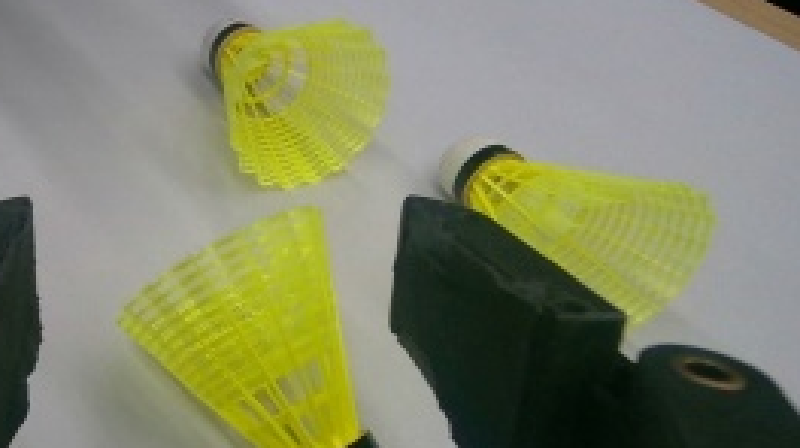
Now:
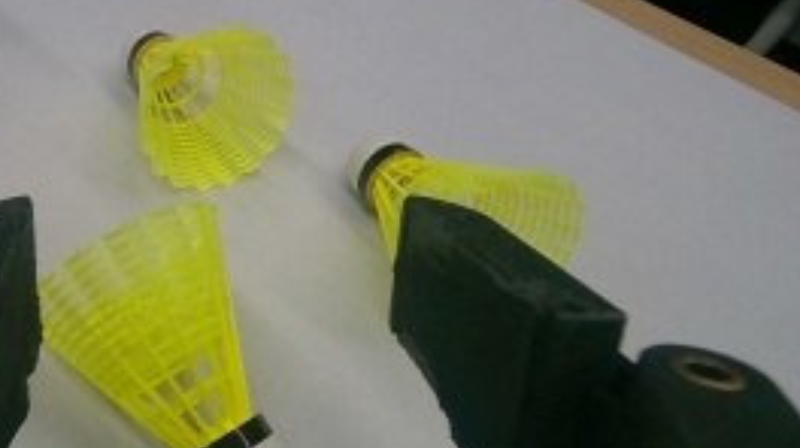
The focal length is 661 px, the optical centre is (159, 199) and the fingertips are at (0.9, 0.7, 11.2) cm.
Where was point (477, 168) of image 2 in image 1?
[590, 174]
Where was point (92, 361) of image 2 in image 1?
[195, 371]
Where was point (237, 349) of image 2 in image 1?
[345, 363]
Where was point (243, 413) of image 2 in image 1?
[352, 430]
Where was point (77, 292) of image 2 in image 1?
[184, 299]
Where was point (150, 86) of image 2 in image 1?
[237, 80]
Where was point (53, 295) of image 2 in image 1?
[158, 301]
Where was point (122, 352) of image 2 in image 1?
[229, 363]
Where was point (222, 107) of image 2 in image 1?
[308, 102]
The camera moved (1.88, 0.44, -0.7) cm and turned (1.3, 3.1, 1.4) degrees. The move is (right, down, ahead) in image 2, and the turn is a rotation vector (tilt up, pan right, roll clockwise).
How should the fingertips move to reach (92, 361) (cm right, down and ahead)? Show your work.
Same point in image 1: (195, 371)
Lens distortion: small
With the camera's turn undone = (195, 371) rotated by (-1.3, -3.1, -1.4) degrees = (164, 386)
Disparity in x = 164 - 92 = 72 px
Pixels from centre = 164 - 159 = 5 px
Depth = (focal length * move right - pixels from centre * move ahead) / disparity = (661 * 1.88 - 5 * (-0.7)) / 72 = (1242.68 - (-3.5)) / 72 = 1246.18 / 72 = 17.3 cm
Right of the camera = (x - centre x) * depth / focal length = (92 - 159) * 17.3 / 661 = -1.8 cm
Down from the camera = (y - centre y) * depth / focal length = (361 - 199) * 17.3 / 661 = 4.2 cm
Offset = (right, down, depth) - fingertips = (-1.8, 4.2, 17.3) - (0.9, 0.7, 11.2) = (-2.7, 3.5, 6.1) cm
If I closed now, would that point be between the fingertips? no
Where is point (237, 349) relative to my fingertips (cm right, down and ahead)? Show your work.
Same point in image 1: (345, 363)
Lens distortion: small
With the camera's turn undone = (345, 363) rotated by (-1.3, -3.1, -1.4) degrees = (312, 372)
Disparity in x = 312 - 237 = 75 px
Pixels from centre = 312 - 159 = 153 px
Depth = (focal length * move right - pixels from centre * move ahead) / disparity = (661 * 1.88 - 153 * (-0.7)) / 75 = (1242.68 - (-107.1)) / 75 = 1349.78 / 75 = 18.0 cm
Right of the camera = (x - centre x) * depth / focal length = (237 - 159) * 18.0 / 661 = 2.1 cm
Down from the camera = (y - centre y) * depth / focal length = (349 - 199) * 18.0 / 661 = 4.1 cm
Offset = (right, down, depth) - fingertips = (2.1, 4.1, 18.0) - (0.9, 0.7, 11.2) = (1.2, 3.4, 6.8) cm
If I closed now, would that point be between the fingertips? no
